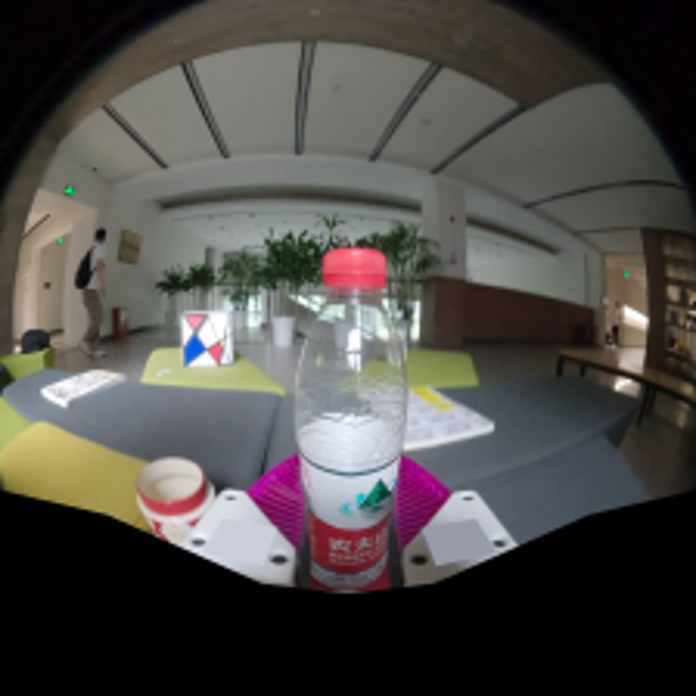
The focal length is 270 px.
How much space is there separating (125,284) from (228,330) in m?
5.332

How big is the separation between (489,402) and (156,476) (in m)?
0.803

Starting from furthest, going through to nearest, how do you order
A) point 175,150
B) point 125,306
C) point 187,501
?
point 125,306 → point 175,150 → point 187,501

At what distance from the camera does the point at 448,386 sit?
2.833ft

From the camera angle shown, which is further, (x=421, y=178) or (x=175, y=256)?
(x=175, y=256)

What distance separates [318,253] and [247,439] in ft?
11.978

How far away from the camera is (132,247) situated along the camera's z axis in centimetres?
401.9

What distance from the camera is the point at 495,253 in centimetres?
791.6

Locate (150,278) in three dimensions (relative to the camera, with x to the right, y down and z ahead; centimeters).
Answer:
(-481.1, -167.7, 513.0)

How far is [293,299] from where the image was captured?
565.4cm

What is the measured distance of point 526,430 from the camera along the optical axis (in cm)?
51.2

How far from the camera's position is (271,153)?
3370 mm

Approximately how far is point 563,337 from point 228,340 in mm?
7348

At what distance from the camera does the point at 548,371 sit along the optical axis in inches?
115.28

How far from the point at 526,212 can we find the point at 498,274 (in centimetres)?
455.6

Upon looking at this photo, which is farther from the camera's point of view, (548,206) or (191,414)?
(548,206)

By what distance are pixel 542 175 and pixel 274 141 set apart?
13.913 ft

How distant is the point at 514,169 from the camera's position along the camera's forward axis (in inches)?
116.90

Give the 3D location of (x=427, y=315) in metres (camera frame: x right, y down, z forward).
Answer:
(1.373, -0.553, 4.590)

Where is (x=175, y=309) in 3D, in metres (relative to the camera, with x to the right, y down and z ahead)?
(-4.530, -0.993, 6.026)

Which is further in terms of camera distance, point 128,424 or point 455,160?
point 455,160

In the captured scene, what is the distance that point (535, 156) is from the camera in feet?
7.752

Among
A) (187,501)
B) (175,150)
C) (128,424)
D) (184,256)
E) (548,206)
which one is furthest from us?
(184,256)
